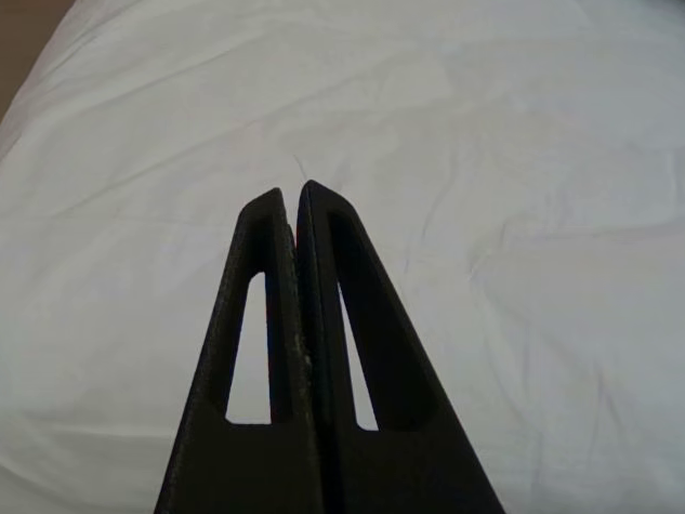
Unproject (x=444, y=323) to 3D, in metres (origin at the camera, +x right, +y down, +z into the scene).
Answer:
(0.058, 0.039, 0.434)

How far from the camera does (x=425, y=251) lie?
18.65 inches

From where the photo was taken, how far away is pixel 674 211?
52.4 centimetres

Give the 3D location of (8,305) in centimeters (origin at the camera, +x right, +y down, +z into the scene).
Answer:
(-20.6, 3.0, 40.8)

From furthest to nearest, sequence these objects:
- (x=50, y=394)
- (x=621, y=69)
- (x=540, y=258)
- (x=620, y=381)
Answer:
(x=621, y=69)
(x=540, y=258)
(x=620, y=381)
(x=50, y=394)

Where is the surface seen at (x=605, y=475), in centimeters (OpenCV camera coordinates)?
(13.5, 11.5, 39.7)

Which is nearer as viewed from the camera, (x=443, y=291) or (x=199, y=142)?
(x=443, y=291)

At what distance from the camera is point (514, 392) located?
1.353 ft

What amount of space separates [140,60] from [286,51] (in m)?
0.134

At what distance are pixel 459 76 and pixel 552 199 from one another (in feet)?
0.555

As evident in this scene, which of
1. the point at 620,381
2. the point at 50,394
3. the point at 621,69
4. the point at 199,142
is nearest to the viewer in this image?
the point at 50,394

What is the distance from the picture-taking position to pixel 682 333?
0.447 meters

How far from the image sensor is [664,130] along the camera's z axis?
23.56 inches

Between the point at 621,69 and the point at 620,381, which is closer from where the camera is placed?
the point at 620,381

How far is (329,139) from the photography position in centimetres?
55.2

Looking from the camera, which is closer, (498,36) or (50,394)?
(50,394)

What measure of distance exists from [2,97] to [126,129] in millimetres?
1186

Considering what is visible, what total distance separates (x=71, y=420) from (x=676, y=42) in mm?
637

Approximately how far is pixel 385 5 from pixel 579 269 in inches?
14.92

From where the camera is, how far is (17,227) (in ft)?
1.471

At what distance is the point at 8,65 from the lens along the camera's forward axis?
159.9 centimetres

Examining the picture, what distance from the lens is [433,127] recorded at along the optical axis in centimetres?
57.6

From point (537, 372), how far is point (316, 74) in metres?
0.329
